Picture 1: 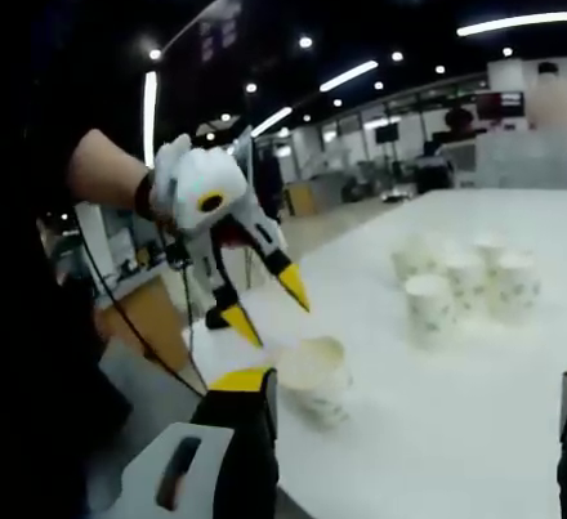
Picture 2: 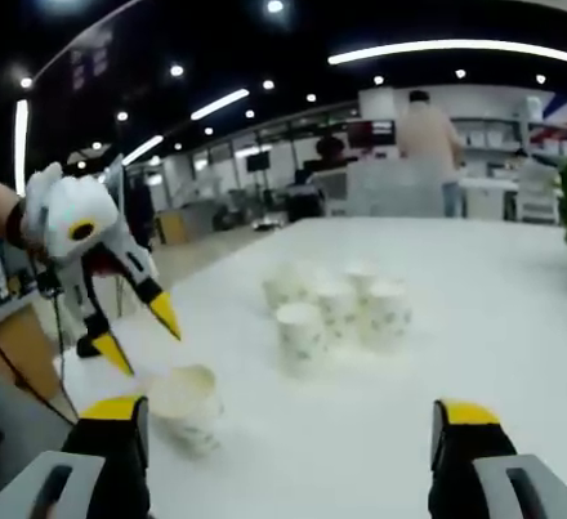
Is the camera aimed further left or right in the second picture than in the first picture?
Right.

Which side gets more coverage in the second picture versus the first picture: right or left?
Right.

